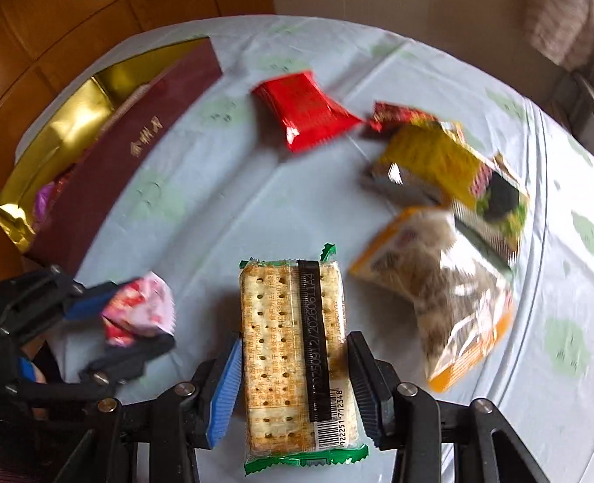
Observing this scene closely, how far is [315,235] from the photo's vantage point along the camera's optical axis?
154mm

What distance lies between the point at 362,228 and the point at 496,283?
0.267 feet

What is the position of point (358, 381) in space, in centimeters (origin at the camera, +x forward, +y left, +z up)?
(8.8, -2.3, -5.1)

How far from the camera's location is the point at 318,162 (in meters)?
0.178

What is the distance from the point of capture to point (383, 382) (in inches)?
3.01

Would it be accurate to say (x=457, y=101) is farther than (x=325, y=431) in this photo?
Yes

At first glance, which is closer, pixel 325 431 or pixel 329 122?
pixel 325 431

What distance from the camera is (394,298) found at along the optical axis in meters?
0.134

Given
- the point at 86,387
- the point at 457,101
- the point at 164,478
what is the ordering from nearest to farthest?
the point at 164,478 < the point at 86,387 < the point at 457,101

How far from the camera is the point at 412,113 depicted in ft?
0.567

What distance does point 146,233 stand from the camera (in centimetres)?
17.0

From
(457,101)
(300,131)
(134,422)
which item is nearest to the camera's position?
(134,422)

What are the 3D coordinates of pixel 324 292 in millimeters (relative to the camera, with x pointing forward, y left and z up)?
(115, -12, -22)

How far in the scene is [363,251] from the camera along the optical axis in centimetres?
14.8

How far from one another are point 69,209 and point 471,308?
0.830 feet

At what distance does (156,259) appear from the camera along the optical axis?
0.160 m

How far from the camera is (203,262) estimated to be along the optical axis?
0.153 meters

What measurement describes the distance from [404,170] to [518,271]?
0.104m

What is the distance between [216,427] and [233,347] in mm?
37

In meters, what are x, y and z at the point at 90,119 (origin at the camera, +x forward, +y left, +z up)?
(0.304, 0.326, 0.206)

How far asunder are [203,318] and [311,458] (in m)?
0.092

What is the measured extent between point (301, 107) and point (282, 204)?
8.2cm

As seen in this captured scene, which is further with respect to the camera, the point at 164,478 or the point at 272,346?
the point at 272,346
